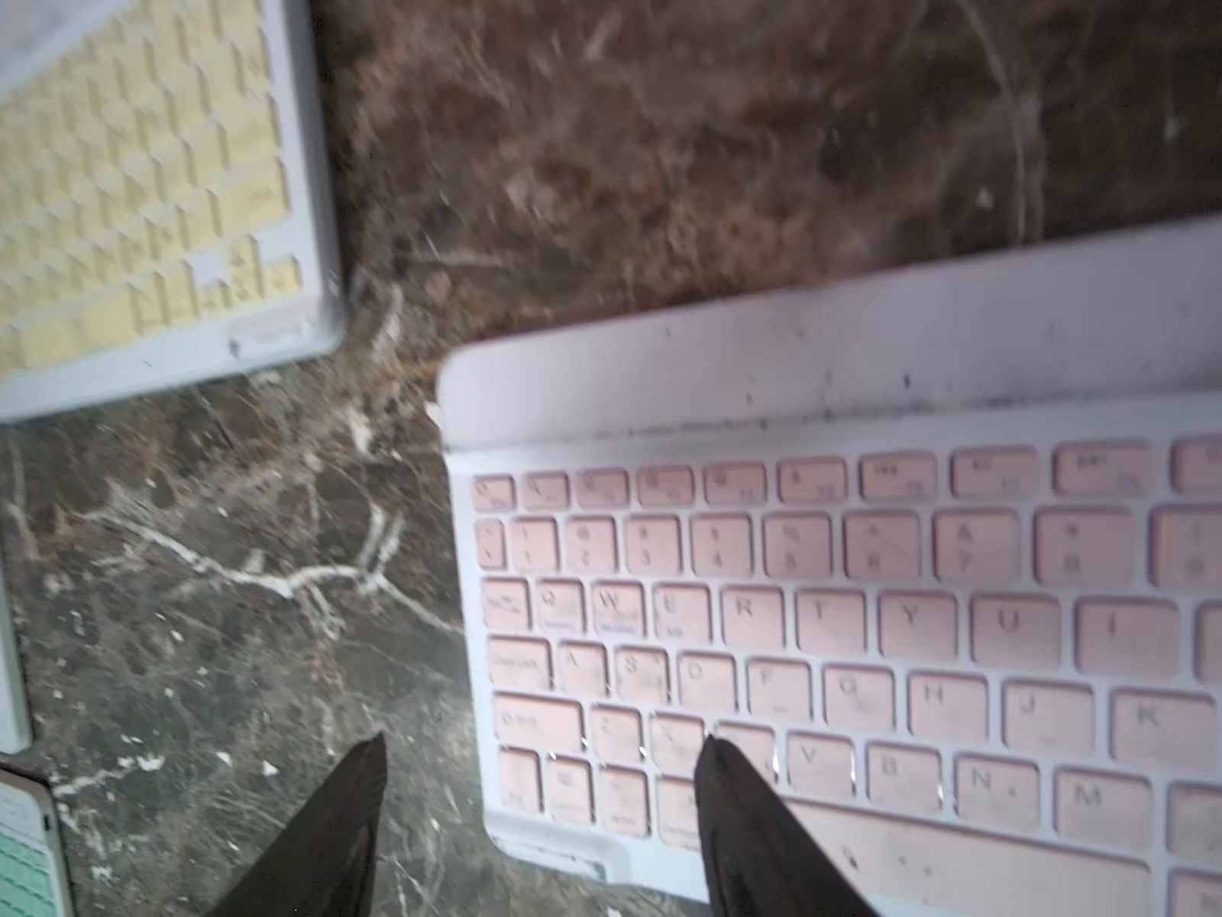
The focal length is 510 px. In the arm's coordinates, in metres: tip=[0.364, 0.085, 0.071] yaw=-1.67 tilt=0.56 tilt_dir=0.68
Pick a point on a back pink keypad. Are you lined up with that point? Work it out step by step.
Back pink keypad: at (968, 632)
Where the gripper would land: (619, 649)
Offset right in the image ≈ 0.079 m
Offset up in the image ≈ 0.017 m
Image right, in the arm's axes = (cos(yaw), sin(yaw)) = (cos(-1.67), sin(-1.67)) = (-0.099, -0.995)
Image up, in the arm's axes = (-sin(yaw), cos(yaw)) = (0.995, -0.099)
Move = offset right × image right + offset up × image up = 0.079 × (-0.099, -0.995) + 0.017 × (0.995, -0.099) = (0.009, -0.080) m
Goal = tip + move = (0.364, 0.085) + (0.009, -0.080) = (0.373, 0.005) m
Distance to move = √(0.009² + (-0.080)²) = 0.081 m
Lined up (within 0.02 m)? 0.081 ≥ 0.02, so no
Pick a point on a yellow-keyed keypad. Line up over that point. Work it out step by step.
Yellow-keyed keypad: at (118, 170)
Where the gripper would land: (619, 649)
Offset right in the image ≈ -0.188 m
Offset up in the image ≈ 0.147 m
Image right, in the arm's axes = (cos(yaw), sin(yaw)) = (cos(-1.67), sin(-1.67)) = (-0.099, -0.995)
Image up, in the arm's axes = (-sin(yaw), cos(yaw)) = (0.995, -0.099)
Move = offset right × image right + offset up × image up = -0.188 × (-0.099, -0.995) + 0.147 × (0.995, -0.099) = (0.165, 0.173) m
Goal = tip + move = (0.364, 0.085) + (0.165, 0.173) = (0.529, 0.258) m
Distance to move = √(0.165² + 0.173²) = 0.239 m
Lined up to begin with (within 0.02 m)? 0.239 ≥ 0.02, so no
